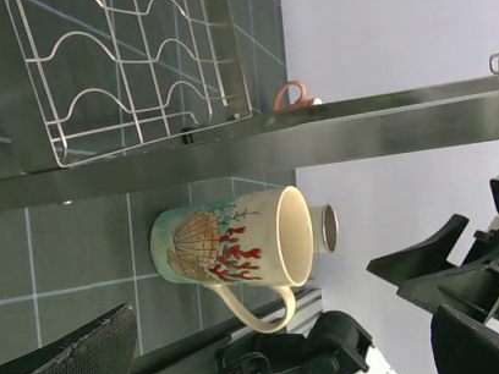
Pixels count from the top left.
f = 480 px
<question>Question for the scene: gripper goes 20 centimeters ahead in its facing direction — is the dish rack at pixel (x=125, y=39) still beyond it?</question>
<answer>yes</answer>
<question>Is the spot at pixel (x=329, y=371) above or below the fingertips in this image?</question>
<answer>below</answer>
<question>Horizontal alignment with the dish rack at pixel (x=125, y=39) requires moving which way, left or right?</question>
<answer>left</answer>
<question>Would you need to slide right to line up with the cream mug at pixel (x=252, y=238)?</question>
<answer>no</answer>
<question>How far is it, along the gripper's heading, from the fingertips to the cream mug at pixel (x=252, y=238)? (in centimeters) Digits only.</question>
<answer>19.1</answer>
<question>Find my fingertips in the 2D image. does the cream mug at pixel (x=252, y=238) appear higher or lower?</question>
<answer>higher</answer>
